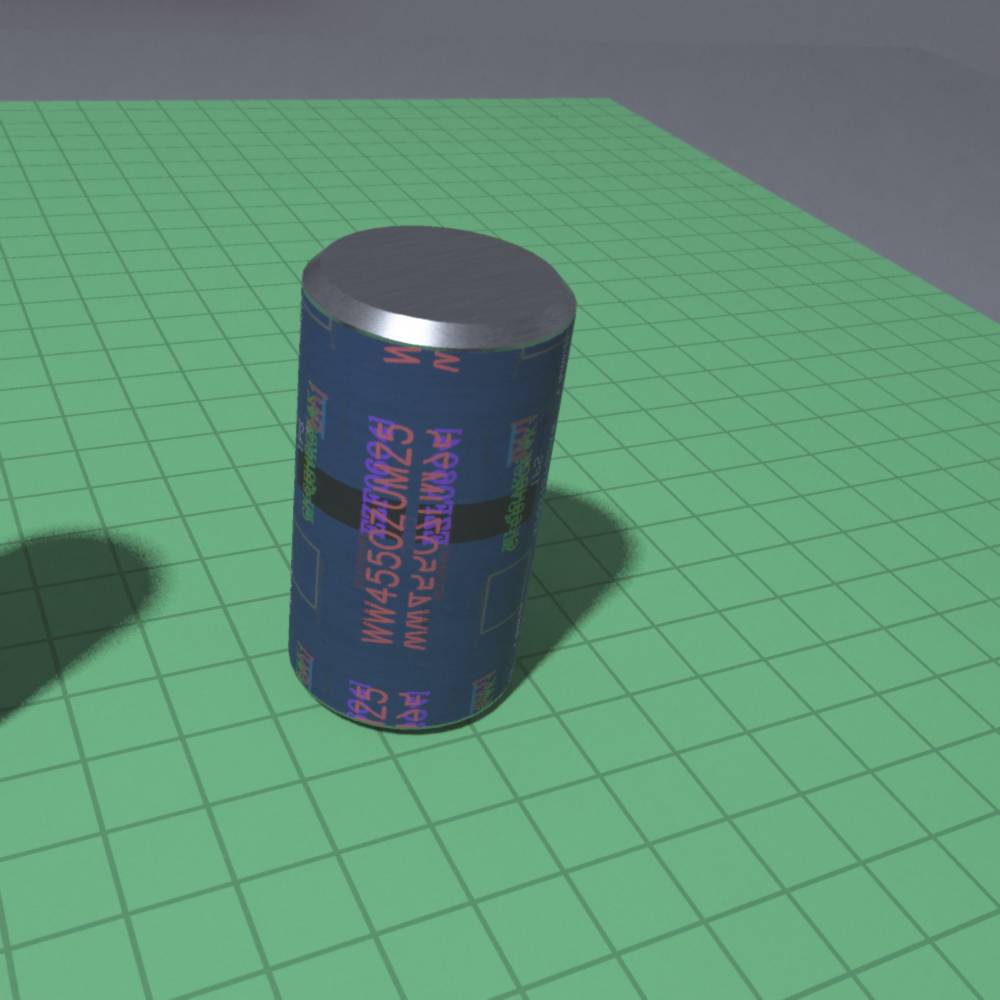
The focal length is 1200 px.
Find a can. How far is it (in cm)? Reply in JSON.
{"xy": [420, 468], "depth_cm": 27.6}
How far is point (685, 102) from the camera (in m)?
4.183
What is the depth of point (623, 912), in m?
0.285
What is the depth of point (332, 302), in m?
0.267
